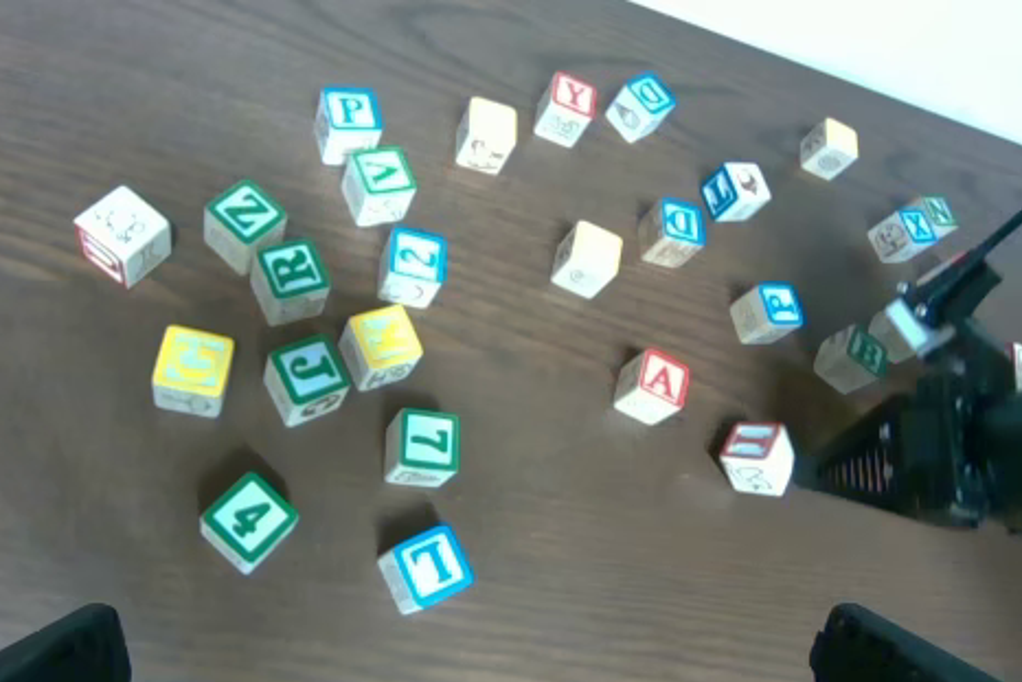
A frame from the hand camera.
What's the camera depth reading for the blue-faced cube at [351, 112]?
404 mm
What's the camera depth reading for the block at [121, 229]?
334 mm
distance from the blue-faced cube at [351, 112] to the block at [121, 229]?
145 mm
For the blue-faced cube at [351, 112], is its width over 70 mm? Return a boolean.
false
